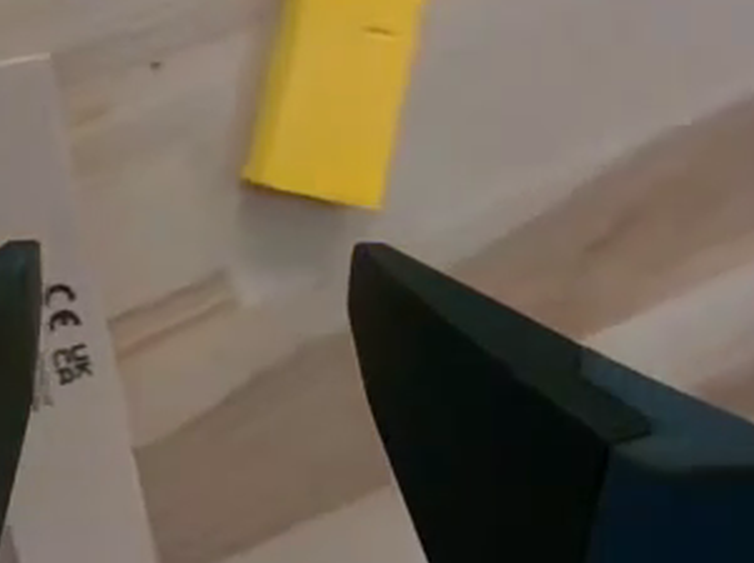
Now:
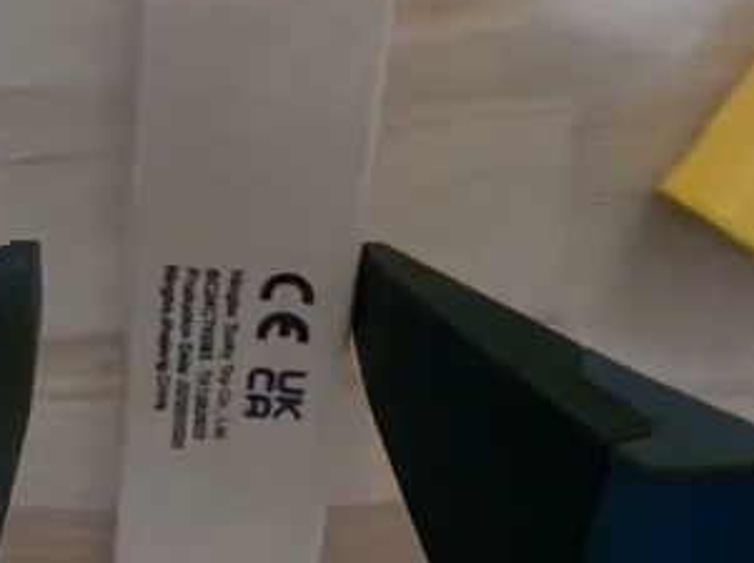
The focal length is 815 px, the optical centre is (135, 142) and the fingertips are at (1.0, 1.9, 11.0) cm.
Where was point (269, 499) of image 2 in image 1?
[92, 448]
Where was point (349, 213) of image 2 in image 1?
[80, 240]
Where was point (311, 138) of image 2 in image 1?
[42, 202]
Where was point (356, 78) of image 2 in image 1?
[56, 161]
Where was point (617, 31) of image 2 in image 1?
[191, 101]
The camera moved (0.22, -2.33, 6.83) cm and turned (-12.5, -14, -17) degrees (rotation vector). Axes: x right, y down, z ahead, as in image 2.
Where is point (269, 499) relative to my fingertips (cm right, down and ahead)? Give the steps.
In image 1: (92, 448)
Lens distortion: small
With the camera's turn undone = (92, 448) rotated by (12.5, 14, 17) degrees = (229, 265)
Shift in y = 265 - 499 = -234 px
Pixels from centre = 265 - 142 = 123 px
Depth = (focal length * move down - pixels from centre * move ahead) / shift = (815 * (-2.33) - 123 * 6.83) / (-234) = (-1898.95 - 840.09) / (-234) = -2739.04 / (-234) = 11.7 cm
Right of the camera = (x - centre x) * depth / focal length = (269 - 135) * 11.7 / 815 = 1.9 cm
Down from the camera = (y - centre y) * depth / focal length = (499 - 142) * 11.7 / 815 = 5.1 cm
Offset = (right, down, depth) - fingertips = (1.9, 5.1, 11.7) - (1.0, 1.9, 11.0) = (0.9, 3.2, 0.7) cm
Between the fingers? no
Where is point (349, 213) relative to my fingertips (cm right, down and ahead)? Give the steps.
In image 1: (80, 240)
Lens distortion: small
With the camera's turn undone = (80, 240) rotated by (12.5, 14, 17) degrees = (278, 73)
Shift in y = 73 - 213 = -140 px
Pixels from centre = 73 - 142 = -69 px
Depth = (focal length * move down - pixels from centre * move ahead) / shift = (815 * (-2.33) - (-69) * 6.83) / (-140) = (-1898.95 - (-471.27)) / (-140) = -1427.68 / (-140) = 10.2 cm
Right of the camera = (x - centre x) * depth / focal length = (349 - 135) * 10.2 / 815 = 2.7 cm
Down from the camera = (y - centre y) * depth / focal length = (213 - 142) * 10.2 / 815 = 0.9 cm
Offset = (right, down, depth) - fingertips = (2.7, 0.9, 10.2) - (1.0, 1.9, 11.0) = (1.7, -1.0, -0.8) cm
Between the fingers? maybe
